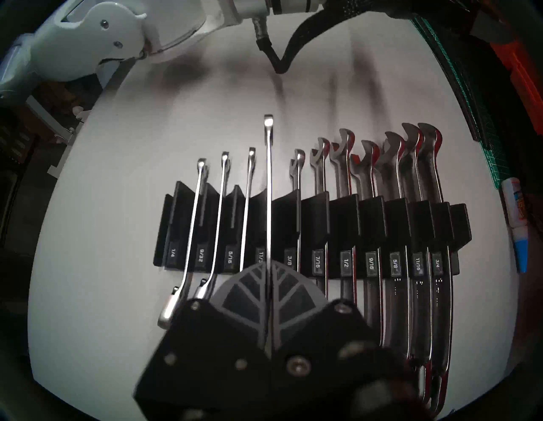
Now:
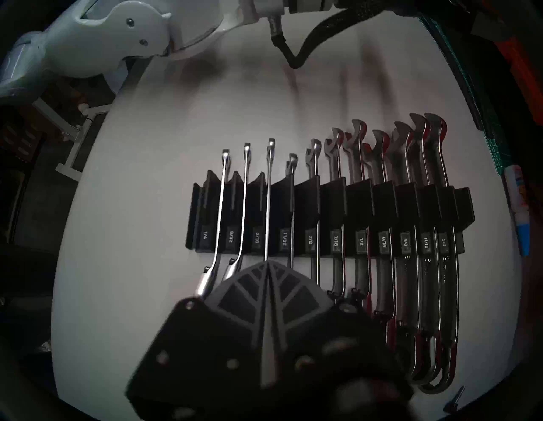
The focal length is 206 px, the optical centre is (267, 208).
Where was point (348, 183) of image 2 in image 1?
[332, 198]
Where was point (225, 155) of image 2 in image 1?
[201, 164]
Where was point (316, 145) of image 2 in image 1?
[299, 156]
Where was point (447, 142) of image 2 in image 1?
[441, 154]
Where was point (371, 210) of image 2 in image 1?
[357, 229]
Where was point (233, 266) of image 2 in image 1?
[203, 287]
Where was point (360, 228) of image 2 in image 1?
[345, 248]
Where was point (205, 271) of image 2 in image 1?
[173, 292]
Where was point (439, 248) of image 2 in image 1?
[432, 269]
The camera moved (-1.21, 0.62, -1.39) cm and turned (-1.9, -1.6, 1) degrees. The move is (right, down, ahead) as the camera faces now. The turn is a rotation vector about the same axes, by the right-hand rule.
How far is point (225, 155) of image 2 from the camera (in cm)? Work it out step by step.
In image 1: (201, 164)
Lens distortion: small
Without the rotation = (201, 164) rotated by (1.9, 1.6, -1) degrees = (206, 158)
Parallax in x = 206 - 225 = -19 px
Pixels from centre = 206 - 267 = -61 px
Depth = (focal length · move right - pixels from centre · move ahead) / parallax = (206 · (-1.21) - (-61) · (-1.39)) / (-19) = (-249.26 - 84.79) / (-19) = -334.05 / (-19) = 17.6 cm
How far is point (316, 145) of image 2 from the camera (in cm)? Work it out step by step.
In image 1: (299, 156)
Lens distortion: small
Without the rotation = (299, 156) rotated by (1.9, 1.6, -1) degrees = (304, 148)
Parallax in x = 304 - 316 = -12 px
Pixels from centre = 304 - 267 = 37 px
Depth = (focal length · move right - pixels from centre · move ahead) / parallax = (206 · (-1.21) - 37 · (-1.39)) / (-12) = (-249.26 - (-51.43)) / (-12) = -197.83 / (-12) = 16.5 cm
